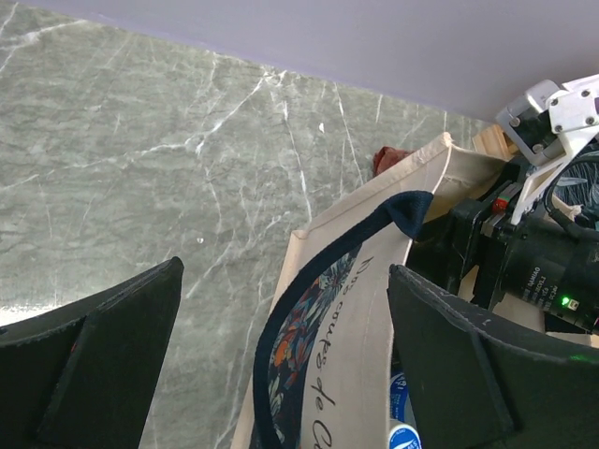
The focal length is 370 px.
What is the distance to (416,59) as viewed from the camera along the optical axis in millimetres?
559

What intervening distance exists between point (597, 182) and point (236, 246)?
0.41 meters

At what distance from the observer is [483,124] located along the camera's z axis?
2.376 feet

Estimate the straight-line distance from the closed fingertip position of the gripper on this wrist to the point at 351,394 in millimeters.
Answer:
94

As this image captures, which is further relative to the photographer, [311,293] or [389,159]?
[389,159]

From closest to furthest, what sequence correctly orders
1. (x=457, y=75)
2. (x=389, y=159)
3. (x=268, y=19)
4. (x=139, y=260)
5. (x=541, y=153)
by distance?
(x=541, y=153), (x=139, y=260), (x=268, y=19), (x=389, y=159), (x=457, y=75)

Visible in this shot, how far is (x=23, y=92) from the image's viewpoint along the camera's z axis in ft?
1.27

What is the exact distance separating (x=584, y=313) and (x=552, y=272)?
0.093ft

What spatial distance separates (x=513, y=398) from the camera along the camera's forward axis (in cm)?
6.2

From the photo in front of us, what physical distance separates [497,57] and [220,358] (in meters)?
0.59

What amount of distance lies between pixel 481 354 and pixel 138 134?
17.34 inches

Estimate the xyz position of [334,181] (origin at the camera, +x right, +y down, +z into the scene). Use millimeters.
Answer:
(52, -66, 528)

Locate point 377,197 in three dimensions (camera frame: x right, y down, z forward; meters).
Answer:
(0.066, -0.024, 0.304)

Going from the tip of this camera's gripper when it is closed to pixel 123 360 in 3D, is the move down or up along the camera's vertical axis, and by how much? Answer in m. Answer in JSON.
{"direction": "down", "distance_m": 0.020}

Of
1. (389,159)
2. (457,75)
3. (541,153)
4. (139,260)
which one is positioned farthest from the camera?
(457,75)

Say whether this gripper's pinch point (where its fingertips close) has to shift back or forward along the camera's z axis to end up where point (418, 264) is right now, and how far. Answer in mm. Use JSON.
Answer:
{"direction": "forward", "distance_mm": 116}

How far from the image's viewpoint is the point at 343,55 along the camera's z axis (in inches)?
21.34

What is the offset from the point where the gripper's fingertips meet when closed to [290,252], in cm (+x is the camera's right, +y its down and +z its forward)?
(-0.4, 1.4, 31.2)

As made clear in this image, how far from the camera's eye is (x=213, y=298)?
409 mm

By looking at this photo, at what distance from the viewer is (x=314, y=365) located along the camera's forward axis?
0.780ft

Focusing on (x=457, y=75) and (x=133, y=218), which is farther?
(x=457, y=75)

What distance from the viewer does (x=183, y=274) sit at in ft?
1.32

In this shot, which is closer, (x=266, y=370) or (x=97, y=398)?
(x=97, y=398)

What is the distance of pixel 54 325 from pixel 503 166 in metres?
0.28

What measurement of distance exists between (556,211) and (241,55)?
0.45 metres

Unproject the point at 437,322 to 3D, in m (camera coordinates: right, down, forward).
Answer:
(0.036, 0.025, 0.095)

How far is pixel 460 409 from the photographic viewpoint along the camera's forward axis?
8.1cm
